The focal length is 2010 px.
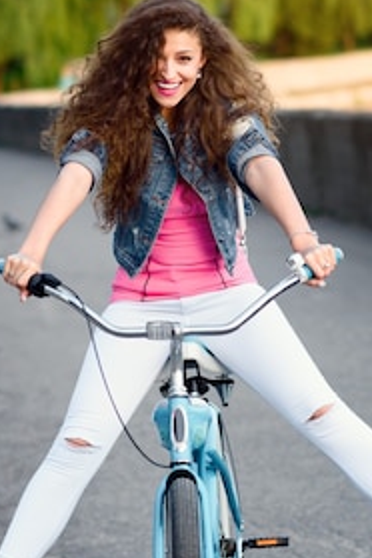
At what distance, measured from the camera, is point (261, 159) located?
4.39 m

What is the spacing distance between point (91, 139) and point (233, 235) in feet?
1.24

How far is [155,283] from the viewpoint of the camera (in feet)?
14.5

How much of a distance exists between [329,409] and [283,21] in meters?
57.1

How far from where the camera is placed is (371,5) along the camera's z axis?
58950 mm

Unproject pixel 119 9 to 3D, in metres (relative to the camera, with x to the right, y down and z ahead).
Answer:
(-1.77, -7.12, 52.87)

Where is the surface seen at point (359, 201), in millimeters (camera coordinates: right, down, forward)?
(1527, -688, 17740)

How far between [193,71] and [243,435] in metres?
3.67

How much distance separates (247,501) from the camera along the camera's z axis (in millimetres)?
6627

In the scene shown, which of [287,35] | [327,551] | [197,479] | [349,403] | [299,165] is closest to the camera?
[197,479]

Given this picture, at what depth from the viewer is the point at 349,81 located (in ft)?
159

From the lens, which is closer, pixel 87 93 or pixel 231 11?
pixel 87 93

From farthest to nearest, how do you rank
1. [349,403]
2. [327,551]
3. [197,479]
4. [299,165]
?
[299,165] > [349,403] > [327,551] > [197,479]

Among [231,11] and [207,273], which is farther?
[231,11]

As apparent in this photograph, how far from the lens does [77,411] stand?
4.40 m

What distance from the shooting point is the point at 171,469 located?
13.4ft

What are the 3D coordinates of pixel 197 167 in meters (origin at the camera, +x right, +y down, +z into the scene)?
(0.02, -0.25, 4.41)

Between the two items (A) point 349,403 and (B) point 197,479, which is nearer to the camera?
(B) point 197,479

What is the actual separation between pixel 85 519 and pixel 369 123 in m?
11.0

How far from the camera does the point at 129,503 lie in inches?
267

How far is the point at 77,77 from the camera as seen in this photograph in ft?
16.0

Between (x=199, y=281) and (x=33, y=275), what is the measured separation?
441 mm

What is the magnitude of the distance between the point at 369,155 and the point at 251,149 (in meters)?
13.0
